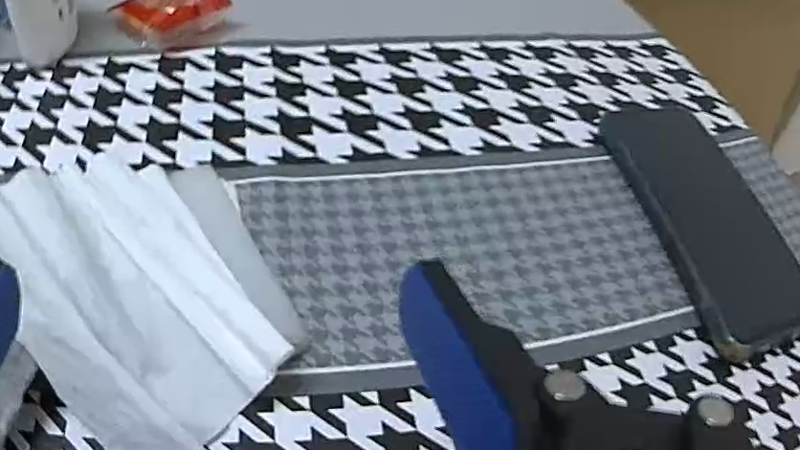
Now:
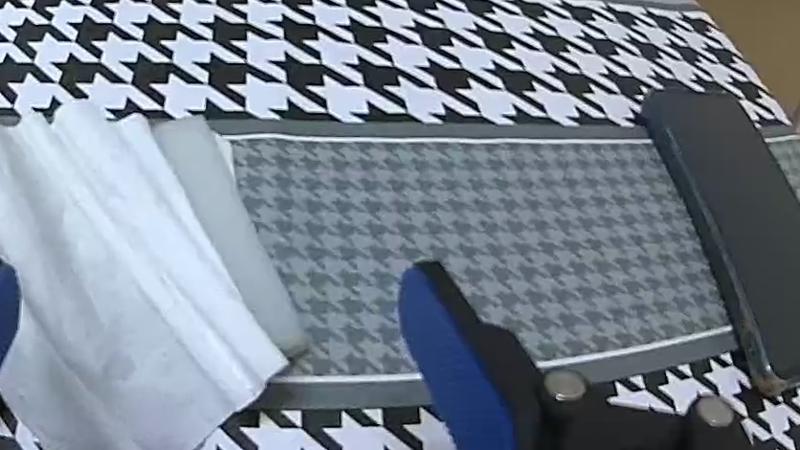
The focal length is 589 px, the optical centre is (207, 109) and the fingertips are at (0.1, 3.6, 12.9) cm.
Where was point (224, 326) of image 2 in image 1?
[240, 326]
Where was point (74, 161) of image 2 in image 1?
[106, 199]
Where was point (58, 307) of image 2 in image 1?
[106, 321]
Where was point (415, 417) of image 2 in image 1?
[406, 396]
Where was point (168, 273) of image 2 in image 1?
[191, 285]
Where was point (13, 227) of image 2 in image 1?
[64, 255]
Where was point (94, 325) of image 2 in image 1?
[133, 333]
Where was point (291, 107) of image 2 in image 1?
[285, 154]
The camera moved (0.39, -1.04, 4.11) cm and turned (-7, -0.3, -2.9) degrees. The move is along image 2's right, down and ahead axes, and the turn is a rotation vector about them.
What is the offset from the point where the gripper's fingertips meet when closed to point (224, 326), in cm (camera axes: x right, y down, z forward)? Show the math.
Match in image 1: (240, 326)
Lens distortion: small
Without the rotation = (240, 326) rotated by (7, 0.3, 2.9) degrees = (233, 249)
Shift in y = 249 - 326 = -77 px
Pixels from centre = 249 - 109 = 140 px
Depth = (focal length × move down - pixels from centre × move ahead) / shift = (589 × (-1.04) - 140 × 4.11) / (-77) = (-612.56 - 575.4) / (-77) = -1187.96 / (-77) = 15.4 cm
Right of the camera ≈ 0.4 cm
Down from the camera ≈ 6.0 cm
From the fingertips = (right, down, depth) - fingertips = (0.4, 6.0, 15.4) - (0.1, 3.6, 12.9) = (0.3, 2.4, 2.5) cm
Between the fingers? no
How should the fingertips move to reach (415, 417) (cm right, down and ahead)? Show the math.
Match in image 1: (406, 396)
Lens distortion: large, but it mostly cancels out here
Without the rotation = (406, 396) rotated by (7, 0.3, 2.9) degrees = (387, 321)
Shift in y = 321 - 417 = -96 px
Pixels from centre = 321 - 109 = 212 px
Depth = (focal length × move down - pixels from centre × move ahead) / shift = (589 × (-1.04) - 212 × 4.11) / (-96) = (-612.56 - 871.32) / (-96) = -1483.88 / (-96) = 15.5 cm
Right of the camera ≈ 6.4 cm
Down from the camera ≈ 9.5 cm
From the fingertips = (right, down, depth) - fingertips = (6.4, 9.5, 15.5) - (0.1, 3.6, 12.9) = (6.3, 5.9, 2.6) cm
Between the fingers? no
